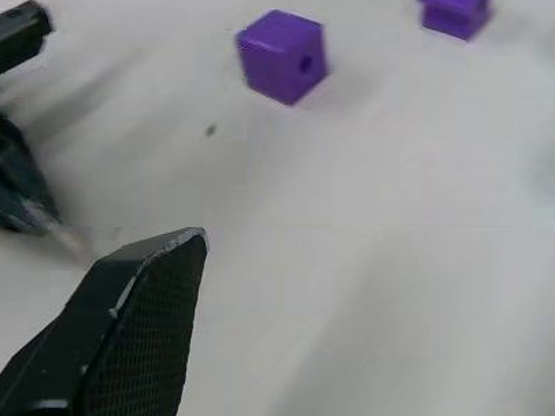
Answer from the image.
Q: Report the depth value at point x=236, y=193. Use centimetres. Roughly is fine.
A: 21 centimetres
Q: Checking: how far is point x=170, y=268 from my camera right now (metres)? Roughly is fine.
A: 0.08 metres
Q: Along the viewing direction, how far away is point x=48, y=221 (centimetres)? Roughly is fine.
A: 19 centimetres
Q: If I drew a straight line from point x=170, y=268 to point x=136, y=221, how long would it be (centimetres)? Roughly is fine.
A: 13 centimetres
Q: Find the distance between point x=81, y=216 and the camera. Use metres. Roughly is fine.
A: 0.22 metres
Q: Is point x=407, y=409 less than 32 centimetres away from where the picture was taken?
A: yes
